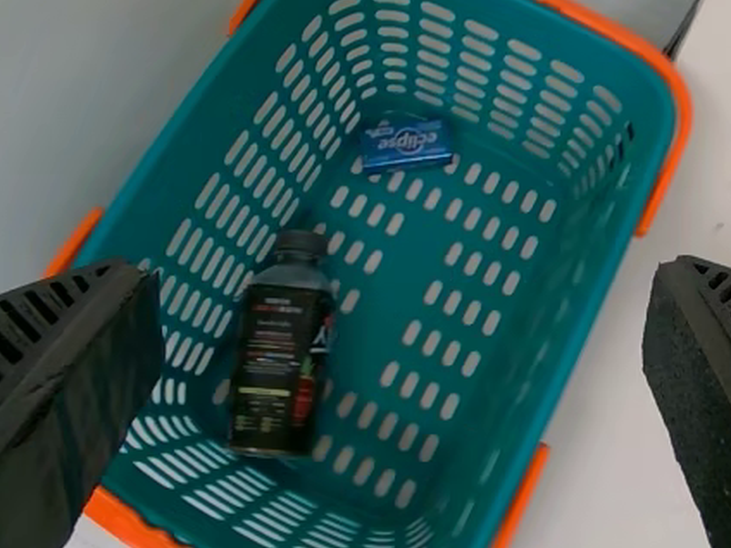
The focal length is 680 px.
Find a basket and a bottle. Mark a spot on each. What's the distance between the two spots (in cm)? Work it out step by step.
Basket: pixel (471, 266), depth ≈ 56.6 cm
Bottle: pixel (287, 300), depth ≈ 48.2 cm
Offset across the image ≈ 13.6 cm
Depth offset = 56.6 - 48.2 = 8.4 cm
Total distance = √(offset across the image² + depth offset²) = √(13.6² + 8.4²) = 16.0 cm
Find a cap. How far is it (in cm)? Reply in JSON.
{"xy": [290, 240], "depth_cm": 51.2}
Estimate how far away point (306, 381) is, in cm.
46.9
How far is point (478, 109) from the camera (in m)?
0.562
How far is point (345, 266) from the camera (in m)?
0.561
